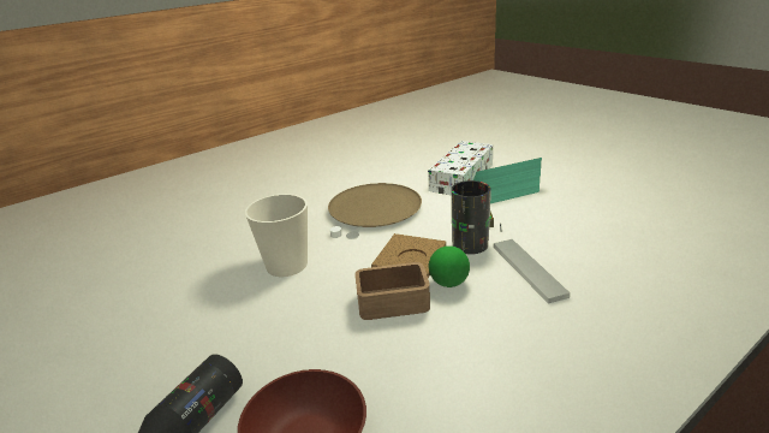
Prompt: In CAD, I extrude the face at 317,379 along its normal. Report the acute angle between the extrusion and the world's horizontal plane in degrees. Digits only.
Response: 28

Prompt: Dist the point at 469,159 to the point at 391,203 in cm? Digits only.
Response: 18

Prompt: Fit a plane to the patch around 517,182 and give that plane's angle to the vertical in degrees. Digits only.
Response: 0

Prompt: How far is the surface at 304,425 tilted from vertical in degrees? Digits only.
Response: 90

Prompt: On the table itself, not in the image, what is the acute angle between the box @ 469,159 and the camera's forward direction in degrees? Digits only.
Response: 31

